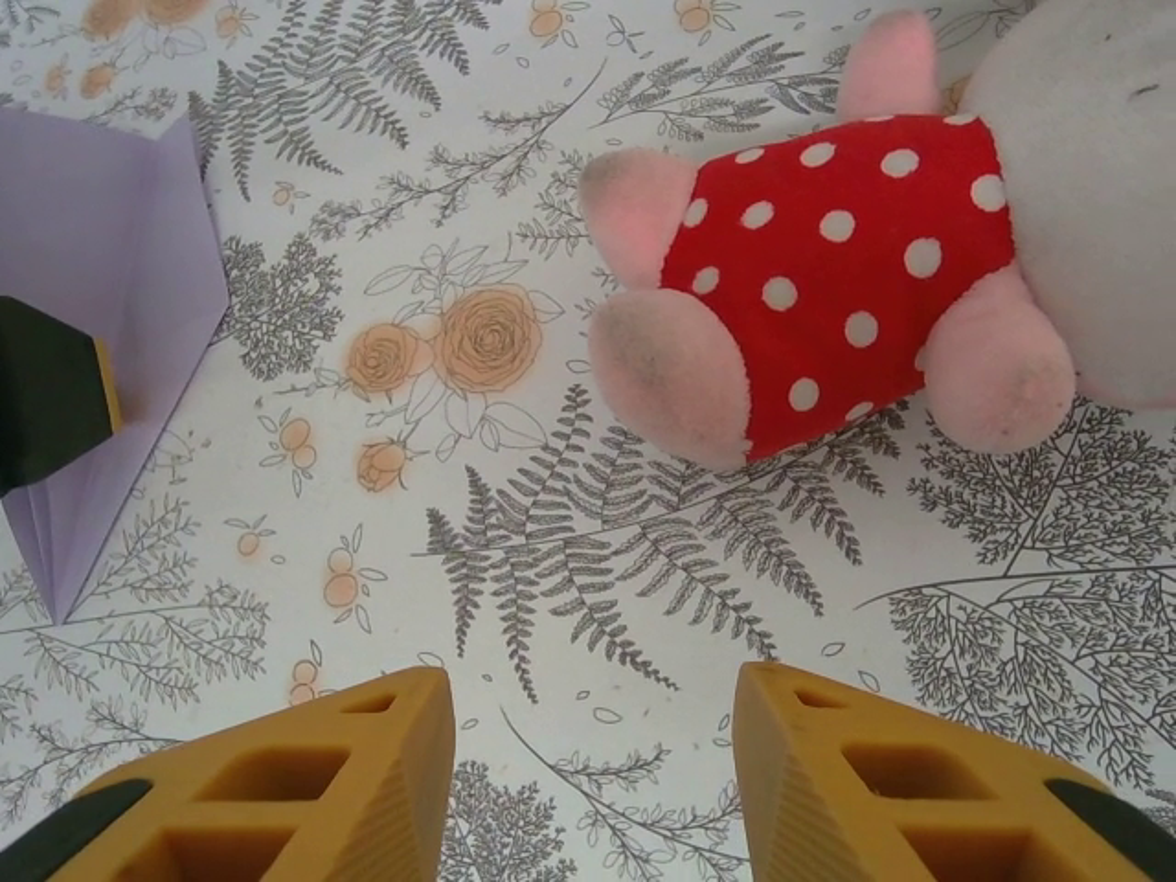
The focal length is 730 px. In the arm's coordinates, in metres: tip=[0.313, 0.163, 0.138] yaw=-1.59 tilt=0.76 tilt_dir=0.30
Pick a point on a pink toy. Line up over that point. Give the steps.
Pink toy: at (809, 276)
Where the gripper would land: (716, 662)
Error right in the picture ≈ 0.032 m
Error up in the picture ≈ 0.086 m
Picture right, in the arm's axes = (cos(yaw), sin(yaw)) = (cos(-1.59), sin(-1.59)) = (-0.019, -1.000)
Picture up, in the arm's axes = (-sin(yaw), cos(yaw)) = (1.000, -0.019)
Move = error right * picture right + error up * picture up = 0.032 * (-0.019, -1.000) + 0.086 * (1.000, -0.019) = (0.085, -0.034) m
New position = tip + move = (0.313, 0.163) + (0.085, -0.034) = (0.398, 0.129) m
Length of the move = sqrt(0.085^2 + (-0.034)^2) = 0.092 m
Lined up already (within 0.02 m)? 0.092 >= 0.02, so no
